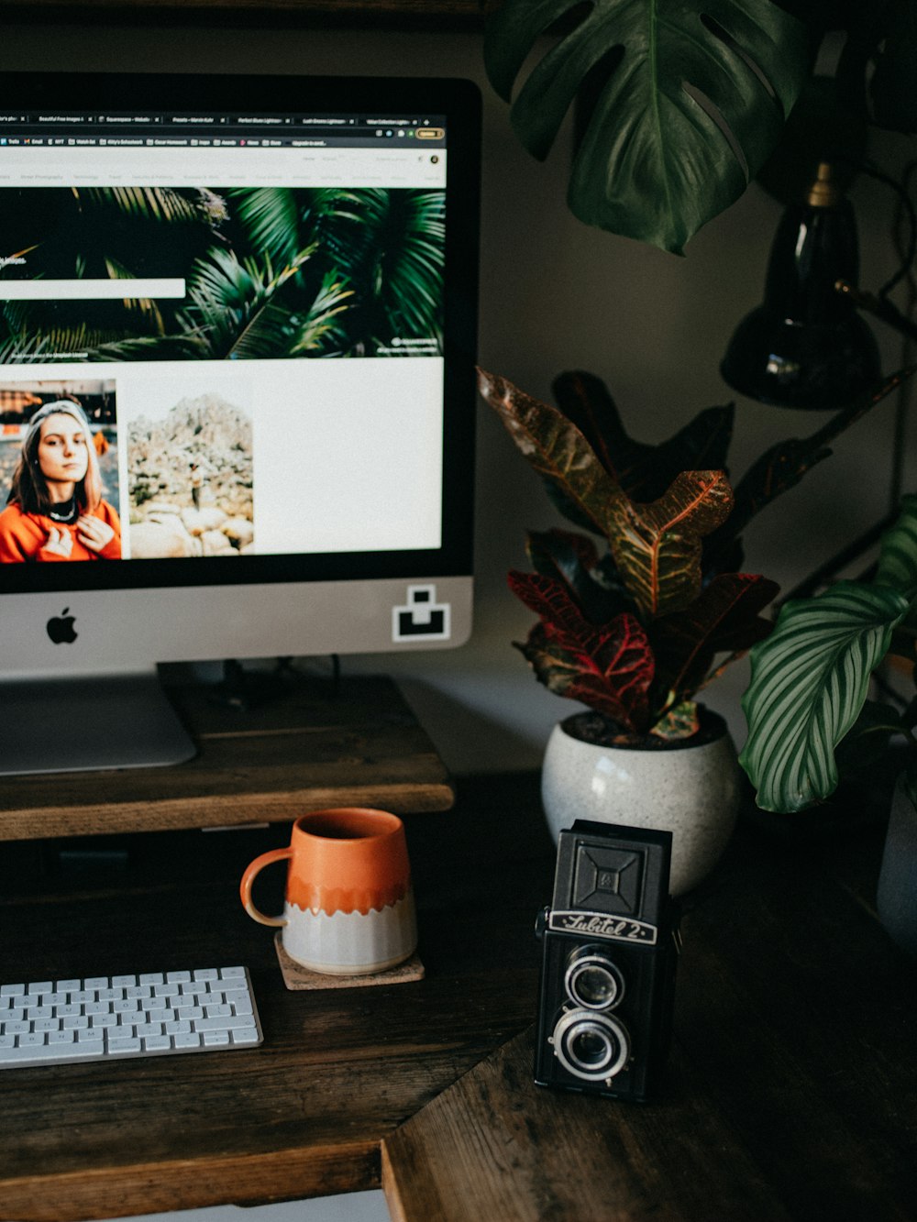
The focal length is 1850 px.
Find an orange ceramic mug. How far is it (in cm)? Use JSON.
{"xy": [343, 892], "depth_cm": 121.2}
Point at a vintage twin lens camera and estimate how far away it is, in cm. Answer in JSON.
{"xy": [607, 963], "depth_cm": 112.0}
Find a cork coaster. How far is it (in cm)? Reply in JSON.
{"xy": [332, 982], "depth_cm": 122.5}
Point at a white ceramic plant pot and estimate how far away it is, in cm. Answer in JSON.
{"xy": [649, 795], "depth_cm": 131.3}
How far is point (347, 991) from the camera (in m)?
1.22
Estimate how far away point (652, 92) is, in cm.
124.9
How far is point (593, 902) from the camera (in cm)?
113.1
